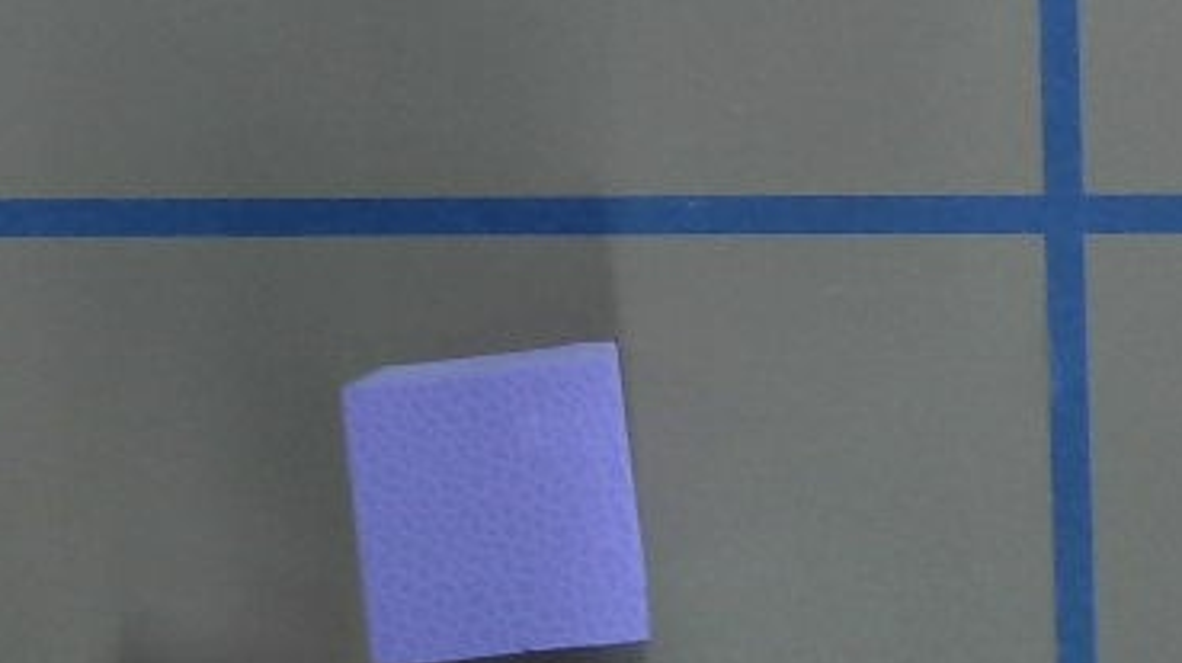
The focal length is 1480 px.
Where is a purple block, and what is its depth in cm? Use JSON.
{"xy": [491, 462], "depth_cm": 32.2}
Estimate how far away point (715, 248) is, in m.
0.38
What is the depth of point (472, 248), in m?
0.38
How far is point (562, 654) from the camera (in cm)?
37.8
